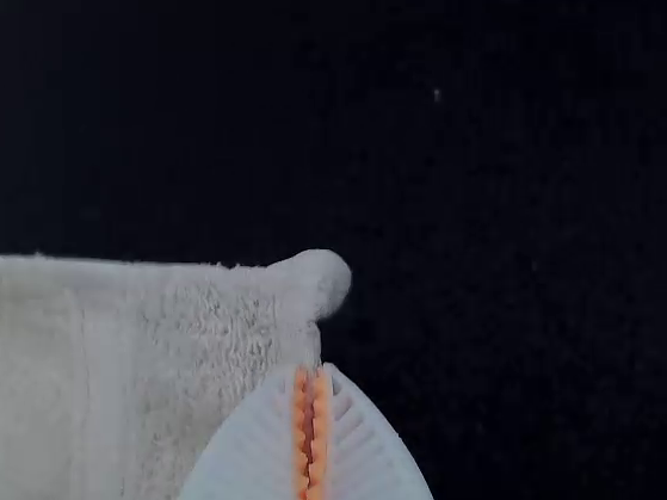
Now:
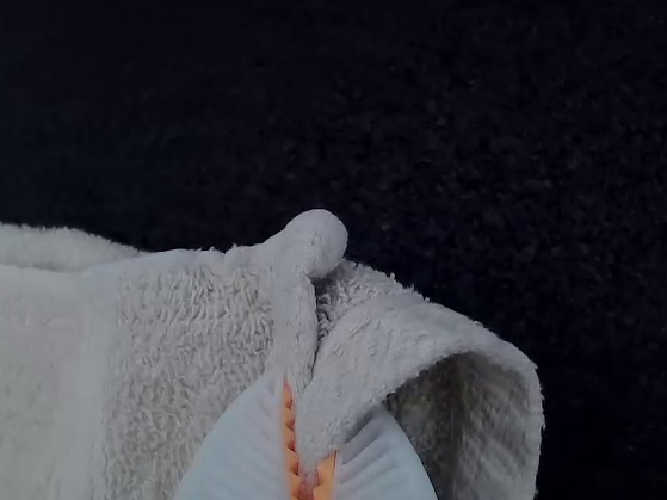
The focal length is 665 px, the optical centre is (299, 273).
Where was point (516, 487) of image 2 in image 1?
out of view
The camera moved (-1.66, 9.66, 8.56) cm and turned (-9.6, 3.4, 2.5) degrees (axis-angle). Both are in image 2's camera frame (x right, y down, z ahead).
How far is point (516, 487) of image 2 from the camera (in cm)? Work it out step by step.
Same point in image 1: out of view, so can't triangulate
Depth by eye: about 12.2 cm
